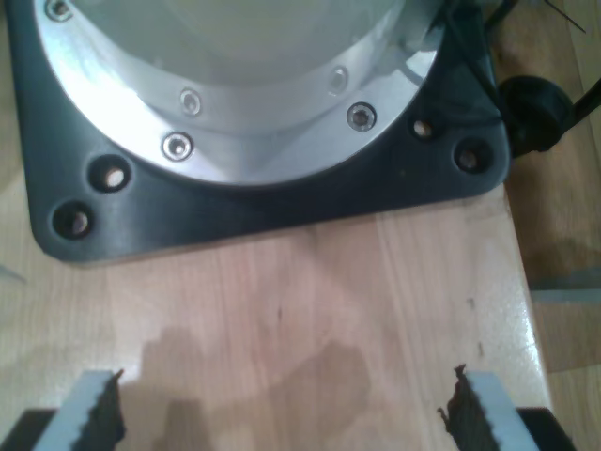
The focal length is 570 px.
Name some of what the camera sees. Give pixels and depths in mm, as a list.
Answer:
- wooden counter [310, 301]: 178 mm
- black base plate [283, 201]: 176 mm

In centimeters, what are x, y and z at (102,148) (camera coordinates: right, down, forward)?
(-6.0, -2.4, 17.4)

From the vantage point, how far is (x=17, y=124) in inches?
7.05

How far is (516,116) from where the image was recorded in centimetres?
18.2

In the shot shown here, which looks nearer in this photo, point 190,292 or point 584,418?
point 190,292

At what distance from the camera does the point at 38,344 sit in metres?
0.173

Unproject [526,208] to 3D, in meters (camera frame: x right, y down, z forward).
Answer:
(0.388, -0.037, 0.996)

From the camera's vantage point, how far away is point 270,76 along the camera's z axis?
0.448ft

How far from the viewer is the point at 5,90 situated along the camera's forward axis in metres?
0.180

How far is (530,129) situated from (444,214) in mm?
38

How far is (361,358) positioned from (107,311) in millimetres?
79

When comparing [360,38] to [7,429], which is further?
[7,429]

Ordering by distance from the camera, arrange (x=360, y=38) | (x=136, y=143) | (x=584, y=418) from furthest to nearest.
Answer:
(x=584, y=418)
(x=136, y=143)
(x=360, y=38)

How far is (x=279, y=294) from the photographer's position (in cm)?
17.8

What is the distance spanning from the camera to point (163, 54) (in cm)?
12.9

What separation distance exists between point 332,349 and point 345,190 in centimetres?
4.9

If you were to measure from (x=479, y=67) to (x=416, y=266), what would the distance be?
6.3 centimetres

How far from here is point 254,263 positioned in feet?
0.585
